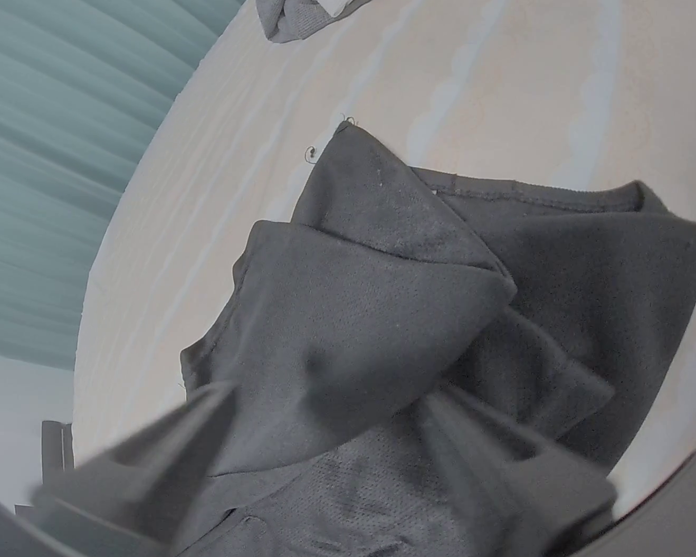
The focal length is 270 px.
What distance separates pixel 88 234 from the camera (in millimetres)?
1128

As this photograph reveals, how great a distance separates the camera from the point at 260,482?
130 mm

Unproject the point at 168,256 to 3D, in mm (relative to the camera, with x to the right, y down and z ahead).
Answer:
(-225, -23, 299)

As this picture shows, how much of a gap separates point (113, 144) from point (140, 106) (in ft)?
0.798

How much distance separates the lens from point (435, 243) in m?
0.105

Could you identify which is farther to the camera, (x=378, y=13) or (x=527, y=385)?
(x=378, y=13)

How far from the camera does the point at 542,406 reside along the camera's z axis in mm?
75

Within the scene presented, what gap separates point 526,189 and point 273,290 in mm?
134

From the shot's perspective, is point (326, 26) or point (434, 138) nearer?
point (434, 138)

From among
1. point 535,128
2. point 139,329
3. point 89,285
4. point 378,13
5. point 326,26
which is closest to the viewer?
point 535,128

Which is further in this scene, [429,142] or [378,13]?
[378,13]

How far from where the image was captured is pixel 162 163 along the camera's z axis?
0.500m

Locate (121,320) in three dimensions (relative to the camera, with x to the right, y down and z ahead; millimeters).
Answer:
(-389, 85, 380)

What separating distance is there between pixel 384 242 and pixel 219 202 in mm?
201

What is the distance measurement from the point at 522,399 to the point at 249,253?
166mm

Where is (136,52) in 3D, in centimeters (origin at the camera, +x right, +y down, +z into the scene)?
(-94.5, -101.1, 75.2)

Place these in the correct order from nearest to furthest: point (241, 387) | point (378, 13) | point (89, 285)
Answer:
1. point (241, 387)
2. point (378, 13)
3. point (89, 285)

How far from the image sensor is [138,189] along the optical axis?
636mm

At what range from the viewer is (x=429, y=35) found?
0.469 feet

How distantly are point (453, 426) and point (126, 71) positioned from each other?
1588 millimetres

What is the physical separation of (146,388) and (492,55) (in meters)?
0.424

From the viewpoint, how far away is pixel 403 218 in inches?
4.50

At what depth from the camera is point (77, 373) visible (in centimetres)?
64.4
